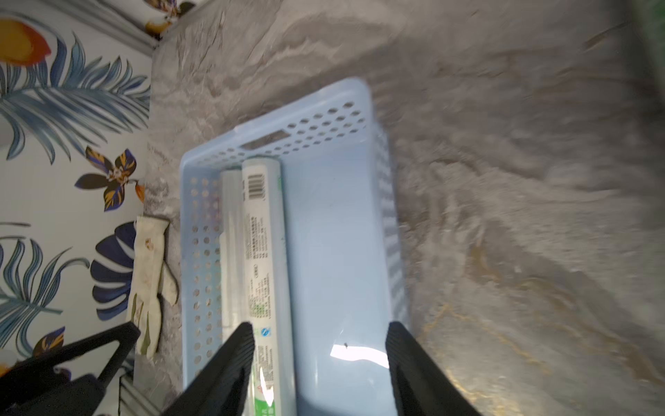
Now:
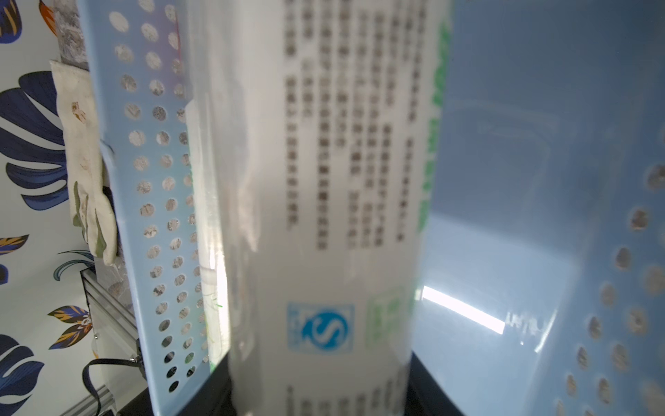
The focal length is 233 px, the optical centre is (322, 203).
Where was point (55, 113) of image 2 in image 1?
[132, 248]
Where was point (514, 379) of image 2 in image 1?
hidden
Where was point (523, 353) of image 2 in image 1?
hidden
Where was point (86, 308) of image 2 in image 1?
out of view
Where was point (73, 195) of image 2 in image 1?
[131, 304]
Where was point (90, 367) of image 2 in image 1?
out of view
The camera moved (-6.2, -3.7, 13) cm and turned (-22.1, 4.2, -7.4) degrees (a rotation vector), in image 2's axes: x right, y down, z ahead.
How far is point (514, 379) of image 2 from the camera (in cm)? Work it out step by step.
Same point in image 1: hidden, so can't triangulate
Estimated depth ~ 13.2 cm
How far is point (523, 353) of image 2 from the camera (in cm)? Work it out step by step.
Same point in image 1: hidden, so can't triangulate
Estimated depth ~ 12.7 cm
